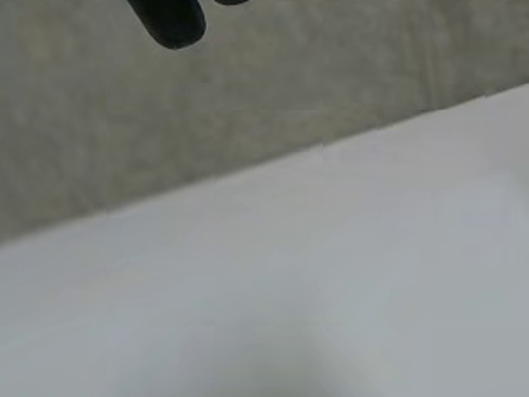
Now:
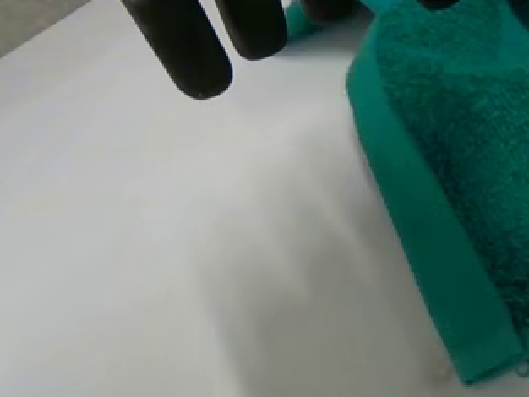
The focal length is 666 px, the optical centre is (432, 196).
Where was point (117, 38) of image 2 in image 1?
[60, 303]
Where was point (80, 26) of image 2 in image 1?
[34, 261]
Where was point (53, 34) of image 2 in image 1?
[2, 260]
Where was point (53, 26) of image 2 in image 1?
[9, 246]
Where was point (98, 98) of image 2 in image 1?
out of view
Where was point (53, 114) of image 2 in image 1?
out of view
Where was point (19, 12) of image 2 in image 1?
out of view
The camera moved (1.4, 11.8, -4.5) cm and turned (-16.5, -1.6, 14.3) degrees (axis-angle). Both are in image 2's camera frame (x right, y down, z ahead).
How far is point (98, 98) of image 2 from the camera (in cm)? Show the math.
In image 1: out of view, so can't triangulate
Depth ≈ 42.5 cm
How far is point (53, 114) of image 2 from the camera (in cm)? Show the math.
In image 1: out of view, so can't triangulate
Depth ≈ 43.3 cm
